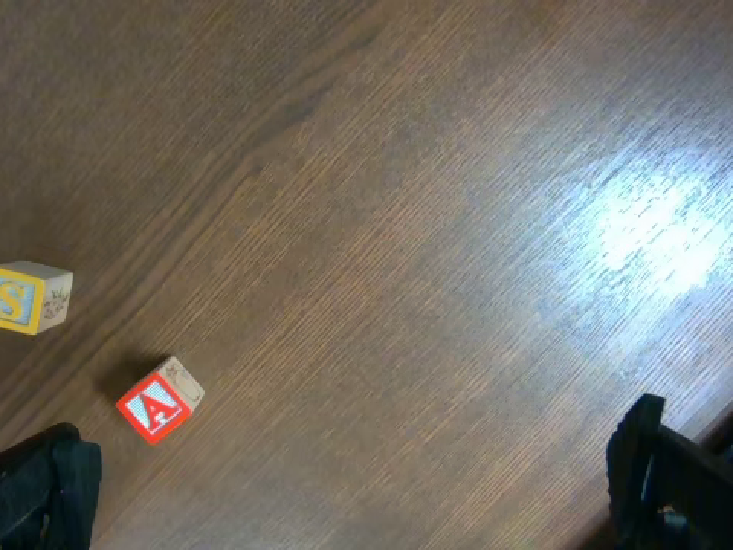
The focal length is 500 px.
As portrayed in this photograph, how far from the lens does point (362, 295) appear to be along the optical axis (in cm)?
28.9

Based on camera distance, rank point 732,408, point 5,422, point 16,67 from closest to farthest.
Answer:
1. point 16,67
2. point 5,422
3. point 732,408

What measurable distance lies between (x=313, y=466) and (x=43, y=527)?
0.769 feet

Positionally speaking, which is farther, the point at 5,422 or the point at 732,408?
the point at 732,408

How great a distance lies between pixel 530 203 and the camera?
293 millimetres

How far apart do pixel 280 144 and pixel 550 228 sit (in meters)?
0.163

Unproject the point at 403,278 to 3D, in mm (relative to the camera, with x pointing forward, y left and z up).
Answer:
(291, -21, -2)

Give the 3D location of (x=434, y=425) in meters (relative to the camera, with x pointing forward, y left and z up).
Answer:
(0.304, -0.041, -0.091)

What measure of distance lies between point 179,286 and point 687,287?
11.84 inches

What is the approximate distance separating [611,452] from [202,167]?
0.241m

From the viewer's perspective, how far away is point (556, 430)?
0.313 metres

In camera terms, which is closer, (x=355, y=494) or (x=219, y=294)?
(x=219, y=294)

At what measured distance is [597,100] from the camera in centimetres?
29.0

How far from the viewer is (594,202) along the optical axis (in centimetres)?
29.7

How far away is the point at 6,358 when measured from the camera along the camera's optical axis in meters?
0.272

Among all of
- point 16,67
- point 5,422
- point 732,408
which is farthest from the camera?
point 732,408

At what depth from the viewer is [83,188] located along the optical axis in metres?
0.266

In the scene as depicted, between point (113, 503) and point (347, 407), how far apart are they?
0.155 m

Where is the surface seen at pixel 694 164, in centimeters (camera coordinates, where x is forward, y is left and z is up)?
(30.0, -18.9, 6.4)

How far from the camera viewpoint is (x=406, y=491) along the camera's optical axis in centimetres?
30.8

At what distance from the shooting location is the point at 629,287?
30.6 centimetres

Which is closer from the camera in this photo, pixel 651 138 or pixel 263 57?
pixel 263 57

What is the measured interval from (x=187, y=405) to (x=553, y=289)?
0.718 feet
